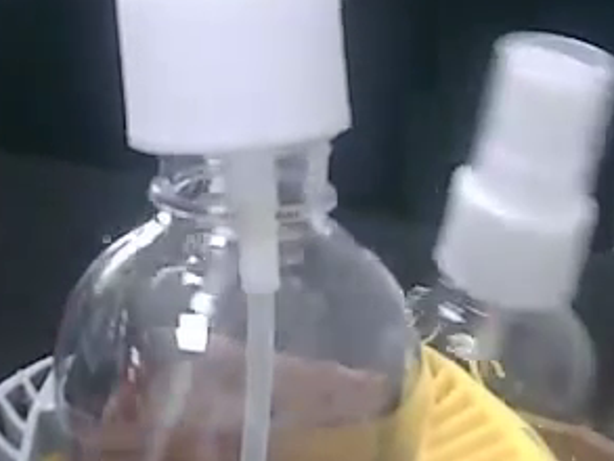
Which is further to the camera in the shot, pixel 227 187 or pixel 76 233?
pixel 76 233

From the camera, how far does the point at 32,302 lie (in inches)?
12.99

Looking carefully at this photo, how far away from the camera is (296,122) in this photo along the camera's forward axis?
98mm

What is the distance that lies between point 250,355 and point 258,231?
1.3 cm

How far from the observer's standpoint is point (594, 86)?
0.143 metres

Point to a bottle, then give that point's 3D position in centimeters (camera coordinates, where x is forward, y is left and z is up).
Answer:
(195,353), at (10.0, 1.2, -1.3)

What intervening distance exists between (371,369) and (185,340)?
2.1cm

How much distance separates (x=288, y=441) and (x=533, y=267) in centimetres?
6.7

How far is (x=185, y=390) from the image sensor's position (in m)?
0.100

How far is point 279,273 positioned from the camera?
10.2cm

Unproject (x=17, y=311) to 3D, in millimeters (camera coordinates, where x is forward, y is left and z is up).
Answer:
(325, 101, -28)

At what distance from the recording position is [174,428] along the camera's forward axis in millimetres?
100

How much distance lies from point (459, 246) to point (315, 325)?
61 millimetres

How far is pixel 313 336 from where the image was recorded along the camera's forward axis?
103 millimetres

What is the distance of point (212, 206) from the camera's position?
0.101 m

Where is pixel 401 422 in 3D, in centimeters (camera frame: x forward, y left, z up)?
(10.8, -1.0, -2.1)
